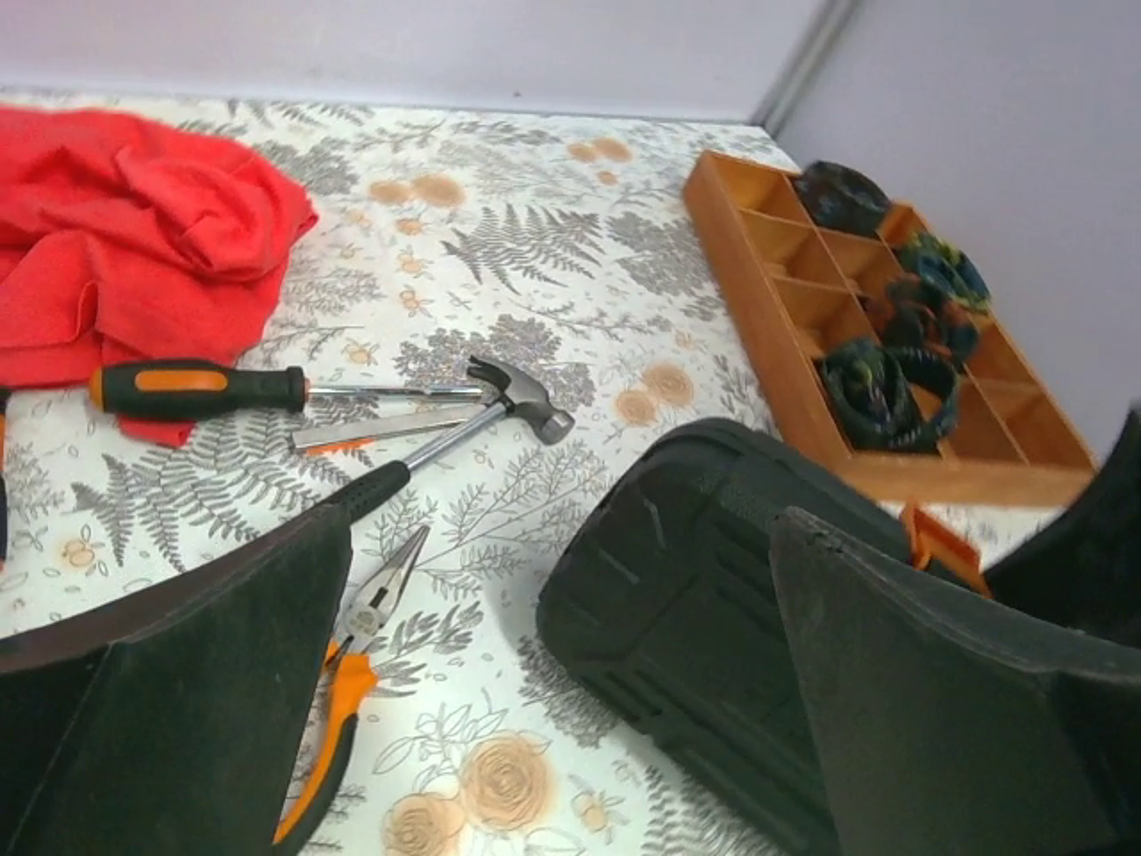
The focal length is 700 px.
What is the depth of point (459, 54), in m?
0.604
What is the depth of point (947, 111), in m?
0.702
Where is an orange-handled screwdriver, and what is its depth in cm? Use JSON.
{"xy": [164, 391], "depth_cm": 32.8}
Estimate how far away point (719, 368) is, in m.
0.528
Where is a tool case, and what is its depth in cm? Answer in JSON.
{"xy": [660, 616], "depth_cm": 28.7}
